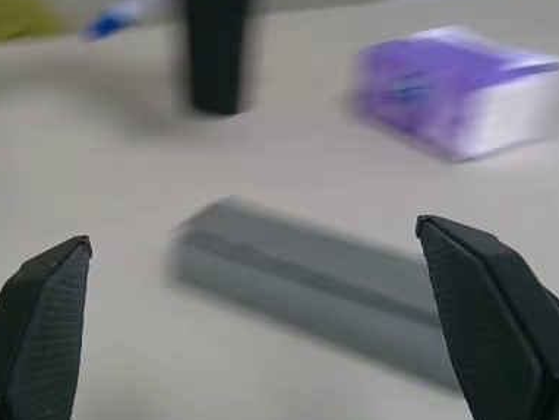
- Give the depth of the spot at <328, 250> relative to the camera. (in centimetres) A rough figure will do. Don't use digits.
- thirty centimetres
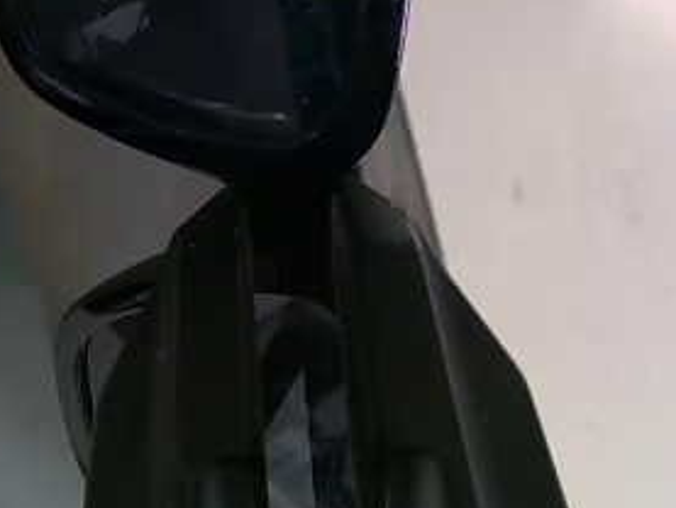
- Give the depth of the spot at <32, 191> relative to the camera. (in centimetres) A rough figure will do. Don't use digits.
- eighteen centimetres
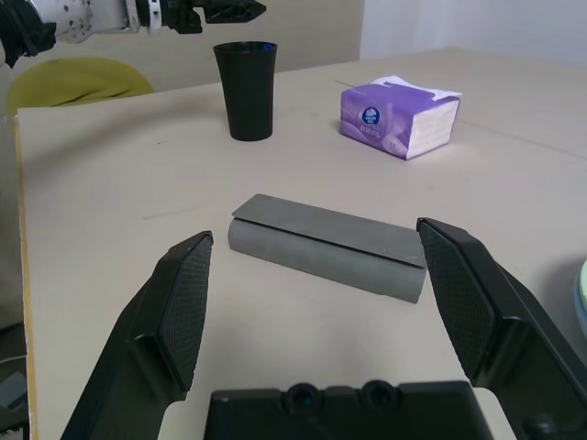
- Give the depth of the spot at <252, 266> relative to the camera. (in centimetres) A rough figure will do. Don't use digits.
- thirty centimetres
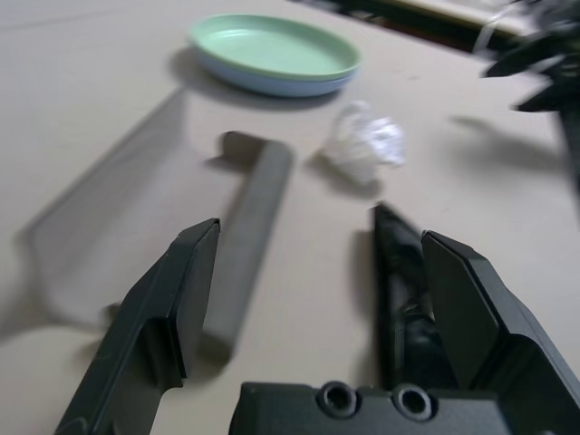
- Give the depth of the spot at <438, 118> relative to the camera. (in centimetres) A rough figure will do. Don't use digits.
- forty-two centimetres
